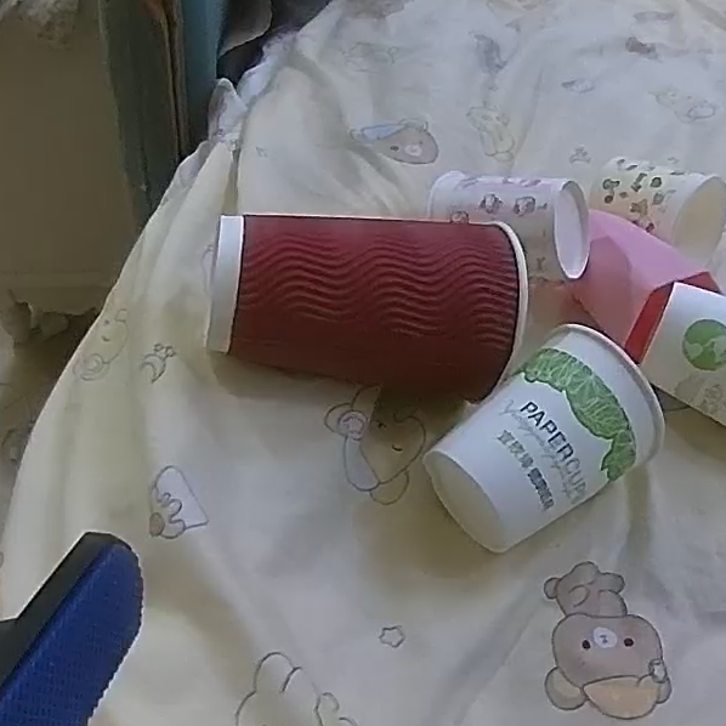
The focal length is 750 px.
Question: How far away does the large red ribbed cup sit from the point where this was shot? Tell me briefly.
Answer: In camera coordinates, the large red ribbed cup has a depth of 30.9 centimetres.

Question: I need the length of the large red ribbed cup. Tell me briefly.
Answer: The longest side of the large red ribbed cup is approximately 13.2 centimetres.

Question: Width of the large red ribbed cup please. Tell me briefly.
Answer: Width-wise, the large red ribbed cup comes in at 7.2 centimetres.

